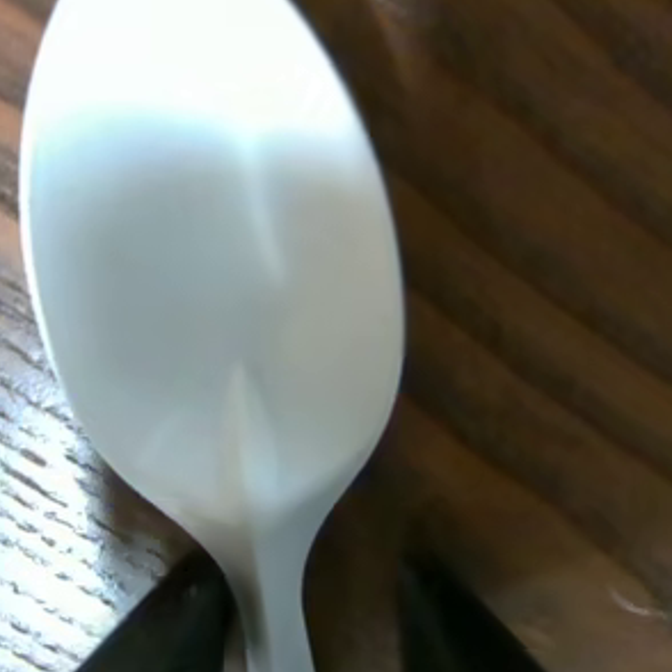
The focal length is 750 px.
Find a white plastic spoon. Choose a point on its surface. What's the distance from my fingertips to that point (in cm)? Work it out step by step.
Where the fingertips would meet: at (295, 592), depth ≈ 9.5 cm
White plastic spoon: at (213, 252), depth ≈ 7.7 cm
Forward = object depth − fingertip depth = 7.7 − 9.5 = -1.8 cm
Right of the fingertips ≈ -0.8 cm
Down from the fingertips ≈ -4.2 cm
Distance = √(forward² + right² + down²) = √((-1.8)² + (-0.8)² + (-4.2)²) = 4.6 cm
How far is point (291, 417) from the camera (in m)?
0.082
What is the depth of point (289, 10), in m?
0.072
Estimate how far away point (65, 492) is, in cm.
9.3
